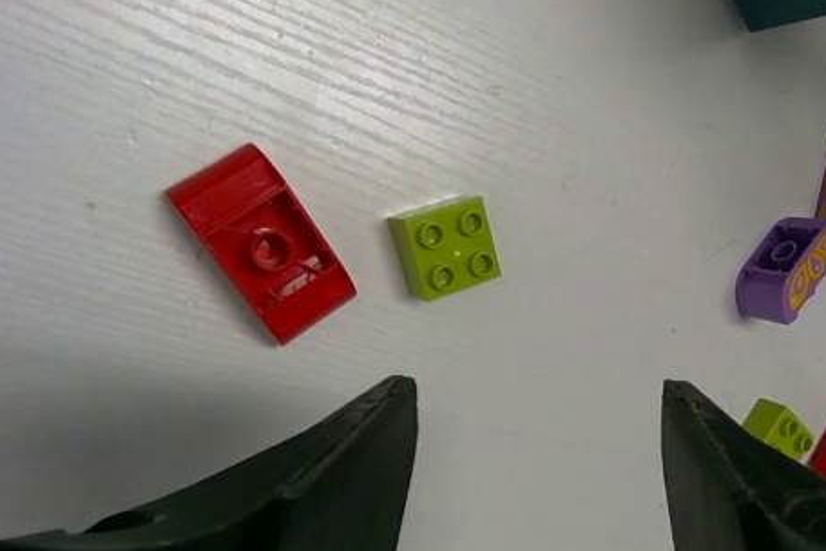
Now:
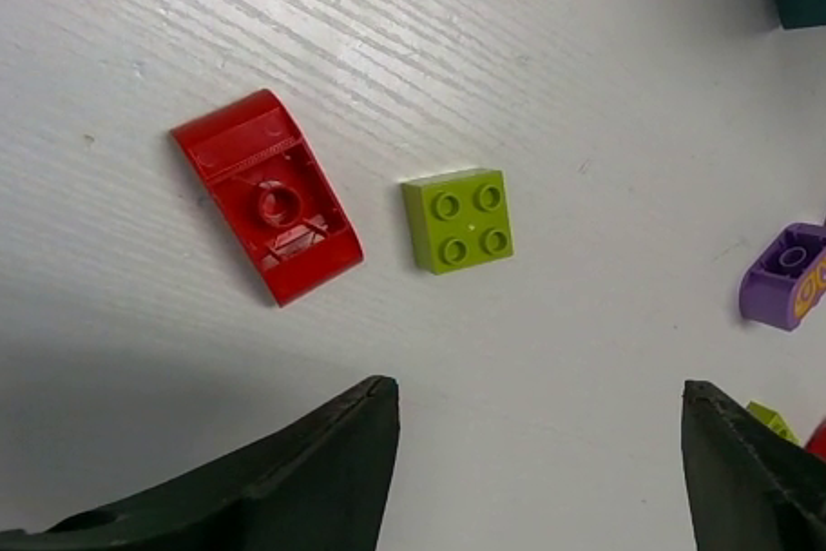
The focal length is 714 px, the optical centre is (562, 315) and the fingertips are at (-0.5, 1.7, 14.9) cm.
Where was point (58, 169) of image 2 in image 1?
[66, 237]
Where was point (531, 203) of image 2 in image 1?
[517, 225]
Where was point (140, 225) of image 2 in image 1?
[144, 281]
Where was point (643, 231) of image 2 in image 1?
[631, 240]
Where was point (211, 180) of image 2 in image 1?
[204, 232]
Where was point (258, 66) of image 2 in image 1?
[241, 122]
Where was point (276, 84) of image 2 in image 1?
[259, 137]
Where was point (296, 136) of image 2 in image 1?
[280, 184]
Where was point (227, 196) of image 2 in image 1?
[222, 246]
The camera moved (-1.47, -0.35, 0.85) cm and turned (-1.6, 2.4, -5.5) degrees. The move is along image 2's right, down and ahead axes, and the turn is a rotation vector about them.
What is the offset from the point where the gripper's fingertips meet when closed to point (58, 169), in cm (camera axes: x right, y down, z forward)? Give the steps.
Same point in image 1: (66, 237)
Lens distortion: small
With the camera's turn undone = (66, 237) rotated by (1.6, -2.4, 5.5) degrees = (29, 164)
Shift in x = 29 - 58 = -29 px
Pixels from centre = 29 - 562 = -533 px
Depth = (focal length * move right - pixels from centre * move ahead) / shift = (714 * (-1.47) - (-533) * 0.85) / (-29) = (-1049.58 - (-453.05)) / (-29) = -596.53 / (-29) = 20.6 cm
Right of the camera ~ -14.8 cm
Down from the camera ~ -4.3 cm
Offset = (right, down, depth) - fingertips = (-14.8, -4.3, 20.6) - (-0.5, 1.7, 14.9) = (-14.3, -6.0, 5.7) cm
Between the fingers? no
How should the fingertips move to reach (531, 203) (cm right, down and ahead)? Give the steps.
Same point in image 1: (517, 225)
Lens distortion: small
With the camera's turn undone = (517, 225) rotated by (1.6, -2.4, 5.5) degrees = (497, 199)
Shift in x = 497 - 531 = -34 px
Pixels from centre = 497 - 562 = -65 px
Depth = (focal length * move right - pixels from centre * move ahead) / shift = (714 * (-1.47) - (-65) * 0.85) / (-34) = (-1049.58 - (-55.25)) / (-34) = -994.33 / (-34) = 29.2 cm
Right of the camera = (x - centre x) * depth / focal length = (531 - 562) * 29.2 / 714 = -1.3 cm
Down from the camera = (y - centre y) * depth / focal length = (203 - 315) * 29.2 / 714 = -4.6 cm
Offset = (right, down, depth) - fingertips = (-1.3, -4.6, 29.2) - (-0.5, 1.7, 14.9) = (-0.8, -6.3, 14.3) cm
Between the fingers? no
